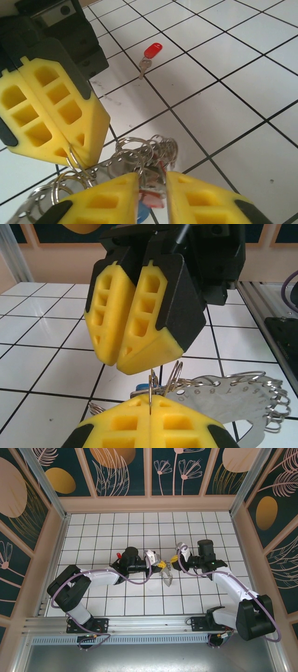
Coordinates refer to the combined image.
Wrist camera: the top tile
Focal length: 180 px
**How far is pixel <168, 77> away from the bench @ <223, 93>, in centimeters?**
10.3 centimeters.

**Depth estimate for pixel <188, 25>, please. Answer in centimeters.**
42.5 centimeters.

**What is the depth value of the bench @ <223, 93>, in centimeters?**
30.0 centimeters.

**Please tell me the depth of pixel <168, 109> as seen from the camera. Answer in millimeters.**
304 millimeters.

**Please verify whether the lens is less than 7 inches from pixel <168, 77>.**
No.

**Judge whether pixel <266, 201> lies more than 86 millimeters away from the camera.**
Yes.

